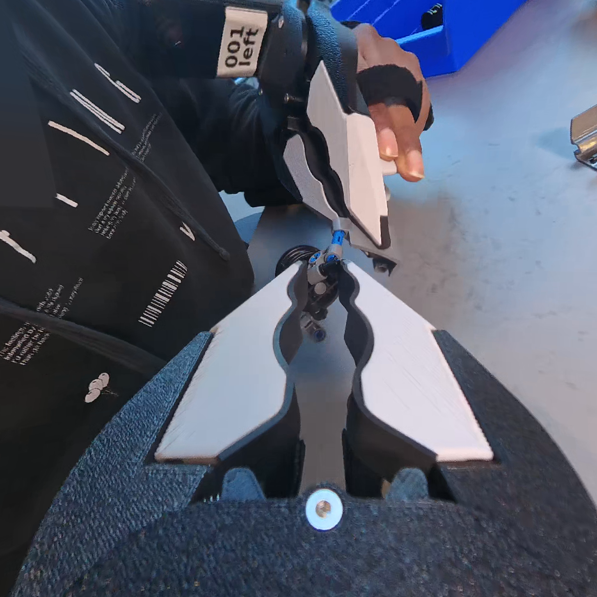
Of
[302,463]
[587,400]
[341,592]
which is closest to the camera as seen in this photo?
[341,592]

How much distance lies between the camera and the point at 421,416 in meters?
0.07

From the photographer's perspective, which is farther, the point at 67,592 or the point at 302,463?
the point at 302,463

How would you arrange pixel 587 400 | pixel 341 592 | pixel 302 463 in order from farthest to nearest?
pixel 302 463 > pixel 587 400 > pixel 341 592

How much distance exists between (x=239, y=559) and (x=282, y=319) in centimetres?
6.0

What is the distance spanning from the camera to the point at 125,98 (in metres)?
0.28

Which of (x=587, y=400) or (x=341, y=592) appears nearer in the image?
(x=341, y=592)

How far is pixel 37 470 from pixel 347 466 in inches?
6.67

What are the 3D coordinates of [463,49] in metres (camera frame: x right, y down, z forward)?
(0.187, -0.277, 0.351)

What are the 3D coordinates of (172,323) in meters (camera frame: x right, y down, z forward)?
(-0.087, 0.019, 0.246)

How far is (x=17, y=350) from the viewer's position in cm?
18.3

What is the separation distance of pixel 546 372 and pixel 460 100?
302mm

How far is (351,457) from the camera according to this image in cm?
16.5

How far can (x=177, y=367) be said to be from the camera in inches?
3.38

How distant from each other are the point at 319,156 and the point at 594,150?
0.18 meters

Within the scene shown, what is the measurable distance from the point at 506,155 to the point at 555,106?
0.200ft

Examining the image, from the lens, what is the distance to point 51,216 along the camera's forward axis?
0.690 ft

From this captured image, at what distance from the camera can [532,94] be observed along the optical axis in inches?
10.44

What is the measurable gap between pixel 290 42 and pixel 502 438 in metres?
0.22

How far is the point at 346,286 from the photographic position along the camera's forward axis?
124 millimetres

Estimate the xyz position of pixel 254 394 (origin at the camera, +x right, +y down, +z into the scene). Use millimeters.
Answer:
(-9, 22, 76)

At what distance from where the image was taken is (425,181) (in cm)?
27.3
